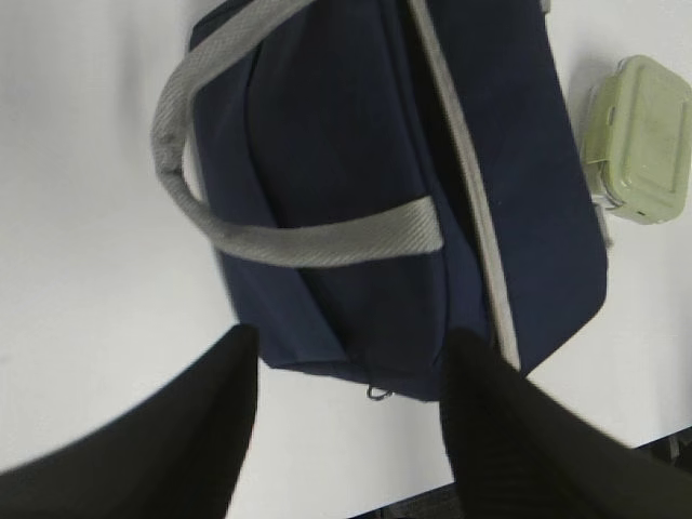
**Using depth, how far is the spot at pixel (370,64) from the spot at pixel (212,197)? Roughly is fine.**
around 7 inches

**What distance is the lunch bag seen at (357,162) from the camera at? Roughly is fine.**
around 9 inches

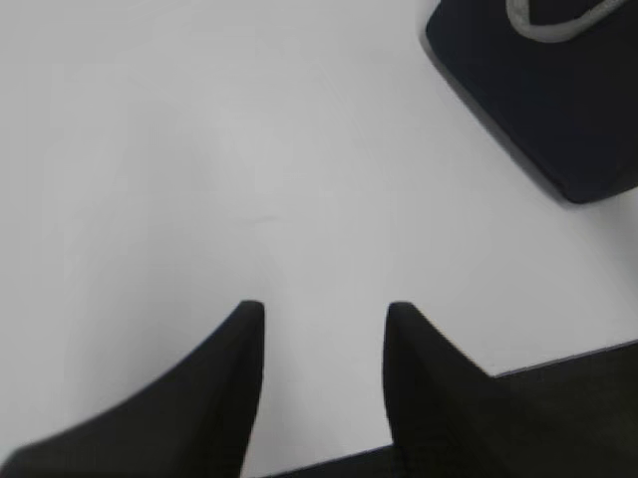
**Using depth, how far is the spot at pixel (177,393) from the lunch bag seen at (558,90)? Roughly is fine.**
around 16 inches

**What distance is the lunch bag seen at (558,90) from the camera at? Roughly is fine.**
around 16 inches

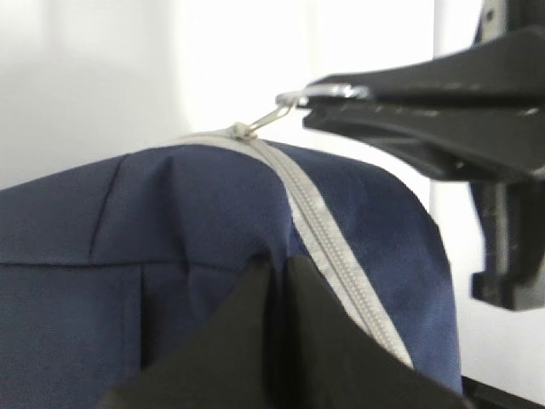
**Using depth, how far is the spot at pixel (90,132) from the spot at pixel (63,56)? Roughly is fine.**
around 2 inches

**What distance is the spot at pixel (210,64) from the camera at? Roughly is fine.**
around 13 inches

